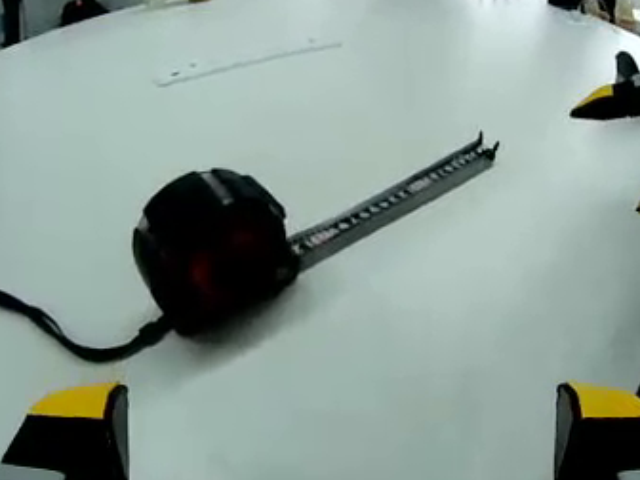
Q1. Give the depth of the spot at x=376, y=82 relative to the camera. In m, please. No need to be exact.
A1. 0.51 m

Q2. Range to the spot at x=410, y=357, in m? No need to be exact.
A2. 0.23 m

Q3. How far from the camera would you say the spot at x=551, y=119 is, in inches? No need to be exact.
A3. 19 in

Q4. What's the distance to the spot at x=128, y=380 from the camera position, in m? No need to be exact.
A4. 0.21 m

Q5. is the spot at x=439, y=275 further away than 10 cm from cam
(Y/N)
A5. Y

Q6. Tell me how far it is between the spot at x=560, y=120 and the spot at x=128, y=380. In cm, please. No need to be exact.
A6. 57 cm

